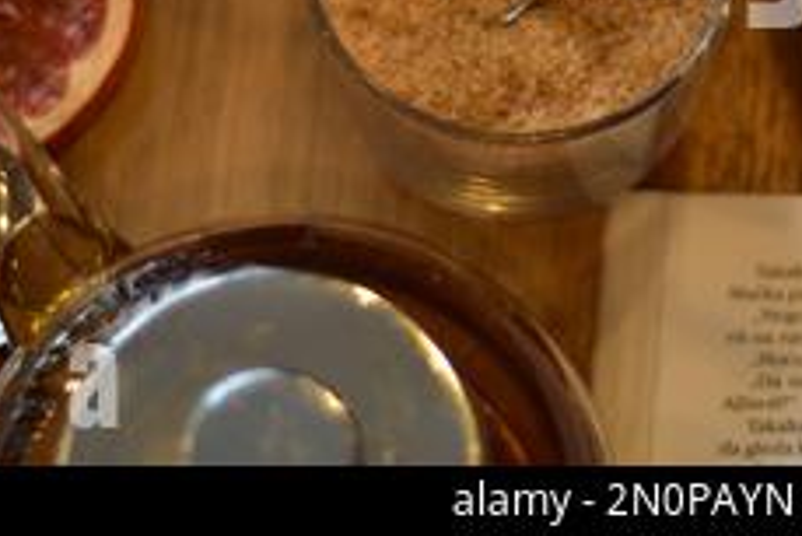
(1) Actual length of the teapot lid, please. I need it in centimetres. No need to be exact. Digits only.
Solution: 7
